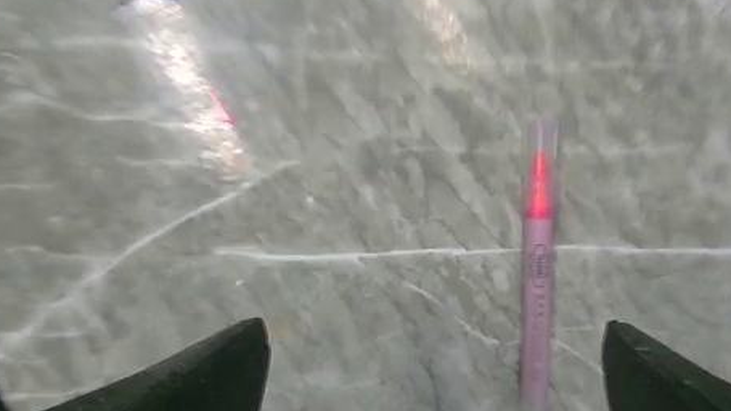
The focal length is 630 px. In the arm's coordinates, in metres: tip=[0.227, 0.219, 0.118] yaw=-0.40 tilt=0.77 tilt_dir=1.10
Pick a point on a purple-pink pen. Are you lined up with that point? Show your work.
Purple-pink pen: at (540, 140)
Spot straight below the gripper: (427, 275)
Error right in the image ≈ 0.046 m
Error up in the image ≈ 0.054 m
Image right, in the arm's axes = (cos(yaw), sin(yaw)) = (cos(-0.40), sin(-0.40)) = (0.921, -0.389)
Image up, in the arm's axes = (-sin(yaw), cos(yaw)) = (0.389, 0.921)
Move = error right × image right + error up × image up = 0.046 × (0.921, -0.389) + 0.054 × (0.389, 0.921) = (0.063, 0.032) m
Target = tip + move = (0.227, 0.219) + (0.063, 0.032) = (0.290, 0.251) m
Distance to move = √(0.063² + 0.032²) = 0.071 m
Lined up (within 0.02 m)? 0.071 ≥ 0.02, so no
